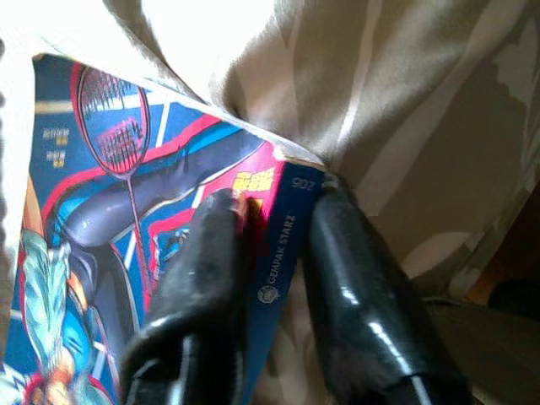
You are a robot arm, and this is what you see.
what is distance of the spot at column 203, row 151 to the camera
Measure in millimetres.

Roughly 116 millimetres from the viewpoint.

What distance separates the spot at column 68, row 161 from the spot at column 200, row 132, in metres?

They're about 0.083 metres apart.

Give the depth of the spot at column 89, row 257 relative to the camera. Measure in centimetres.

15.6 centimetres from the camera.

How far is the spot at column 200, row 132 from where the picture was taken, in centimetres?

The camera is 11.4 centimetres from the spot at column 200, row 132.

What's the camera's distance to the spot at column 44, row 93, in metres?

Around 0.162 metres.

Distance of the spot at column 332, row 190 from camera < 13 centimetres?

Yes

